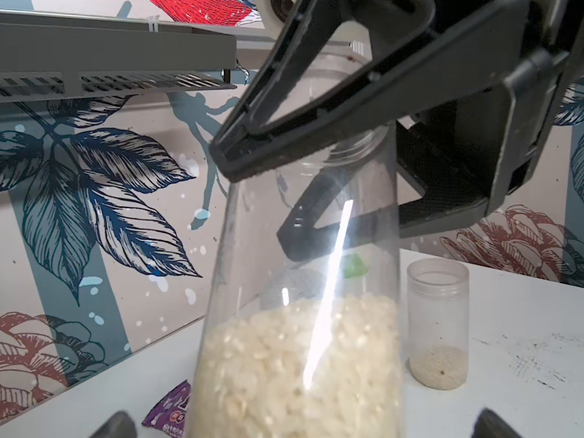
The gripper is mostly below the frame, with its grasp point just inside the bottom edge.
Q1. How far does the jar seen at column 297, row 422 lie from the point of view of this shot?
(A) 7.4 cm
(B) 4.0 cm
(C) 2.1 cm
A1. A

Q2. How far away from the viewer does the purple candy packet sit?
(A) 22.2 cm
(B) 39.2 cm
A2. B

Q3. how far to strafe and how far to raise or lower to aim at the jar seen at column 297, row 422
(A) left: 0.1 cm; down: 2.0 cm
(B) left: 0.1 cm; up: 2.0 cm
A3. B

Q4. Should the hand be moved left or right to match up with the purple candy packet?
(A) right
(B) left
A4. B

